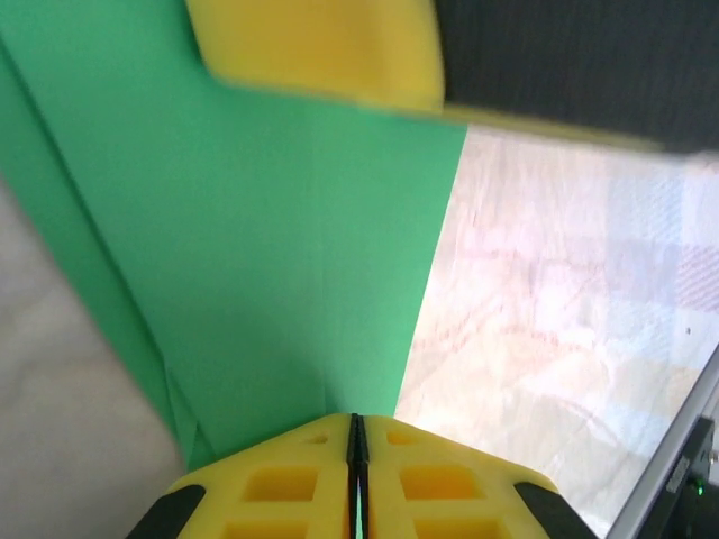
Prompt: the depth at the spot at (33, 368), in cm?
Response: Around 5.6 centimeters.

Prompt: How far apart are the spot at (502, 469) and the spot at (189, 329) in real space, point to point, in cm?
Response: The distance is about 5.3 centimeters.

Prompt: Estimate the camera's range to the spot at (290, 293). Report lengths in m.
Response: Its depth is about 0.083 meters.

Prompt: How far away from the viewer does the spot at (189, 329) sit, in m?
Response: Around 0.070 meters.

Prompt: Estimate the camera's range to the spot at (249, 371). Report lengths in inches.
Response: 3.1 inches or so.

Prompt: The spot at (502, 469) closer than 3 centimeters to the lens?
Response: no

